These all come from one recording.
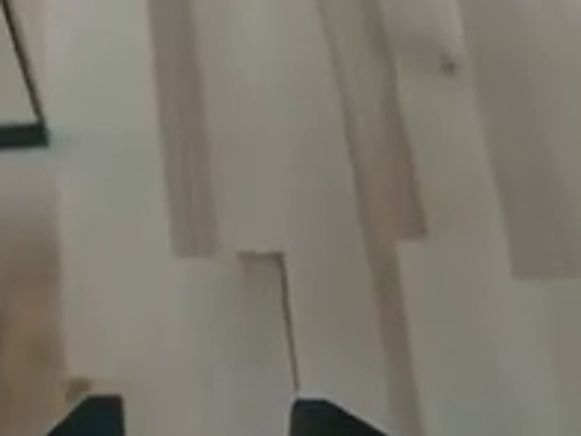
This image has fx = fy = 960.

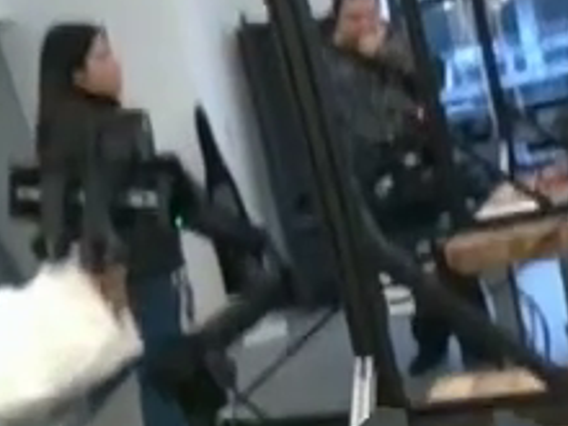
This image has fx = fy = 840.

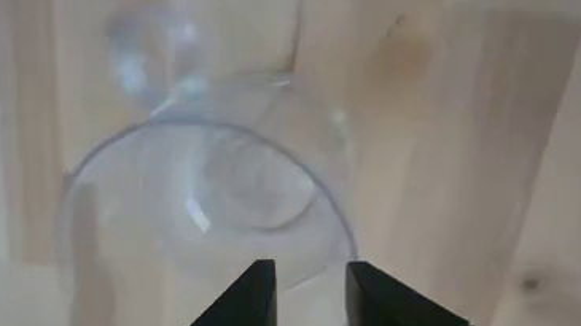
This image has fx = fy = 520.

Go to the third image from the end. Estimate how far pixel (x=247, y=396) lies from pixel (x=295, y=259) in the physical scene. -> 5.8 centimetres.
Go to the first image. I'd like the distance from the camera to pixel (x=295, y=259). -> 38.7 centimetres.
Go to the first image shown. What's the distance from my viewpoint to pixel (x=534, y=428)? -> 37.2 centimetres.
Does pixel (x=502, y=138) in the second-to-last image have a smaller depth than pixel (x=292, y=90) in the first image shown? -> Nope.
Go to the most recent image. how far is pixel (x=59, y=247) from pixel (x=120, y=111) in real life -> 7.1 centimetres.
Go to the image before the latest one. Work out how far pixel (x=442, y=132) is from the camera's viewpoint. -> 267.9 centimetres.
